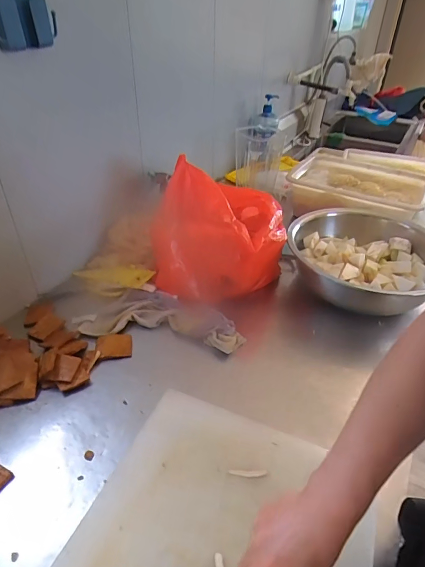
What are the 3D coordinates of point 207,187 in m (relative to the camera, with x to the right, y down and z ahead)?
(-0.009, -0.192, 0.755)

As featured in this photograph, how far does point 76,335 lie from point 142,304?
0.146 meters

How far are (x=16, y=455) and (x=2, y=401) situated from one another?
10.3cm

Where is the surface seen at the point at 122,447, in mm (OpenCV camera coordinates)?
(-138, 251, 579)

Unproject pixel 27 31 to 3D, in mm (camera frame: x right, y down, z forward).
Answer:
(-302, -410, 615)

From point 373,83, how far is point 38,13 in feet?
6.739

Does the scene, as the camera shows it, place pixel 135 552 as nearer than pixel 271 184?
Yes

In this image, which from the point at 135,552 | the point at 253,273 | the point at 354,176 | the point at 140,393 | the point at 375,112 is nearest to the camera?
the point at 135,552

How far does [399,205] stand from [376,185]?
0.161 meters

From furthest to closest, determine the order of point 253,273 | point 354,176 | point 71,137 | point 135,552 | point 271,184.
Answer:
point 271,184 > point 354,176 > point 71,137 > point 253,273 > point 135,552

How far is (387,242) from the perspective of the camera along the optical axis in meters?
0.932

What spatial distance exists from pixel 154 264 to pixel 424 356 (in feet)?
2.159

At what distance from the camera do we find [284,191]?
133.1cm

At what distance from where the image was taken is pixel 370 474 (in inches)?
14.10

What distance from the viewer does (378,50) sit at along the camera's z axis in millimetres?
2095

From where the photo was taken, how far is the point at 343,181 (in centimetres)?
112.0

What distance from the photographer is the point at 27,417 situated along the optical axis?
0.612m

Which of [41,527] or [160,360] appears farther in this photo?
[160,360]

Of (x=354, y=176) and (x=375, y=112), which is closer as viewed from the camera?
(x=354, y=176)

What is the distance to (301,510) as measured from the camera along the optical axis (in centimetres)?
36.5

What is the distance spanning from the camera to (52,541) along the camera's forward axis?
474 millimetres

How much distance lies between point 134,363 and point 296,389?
301 mm

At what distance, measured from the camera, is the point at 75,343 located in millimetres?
732
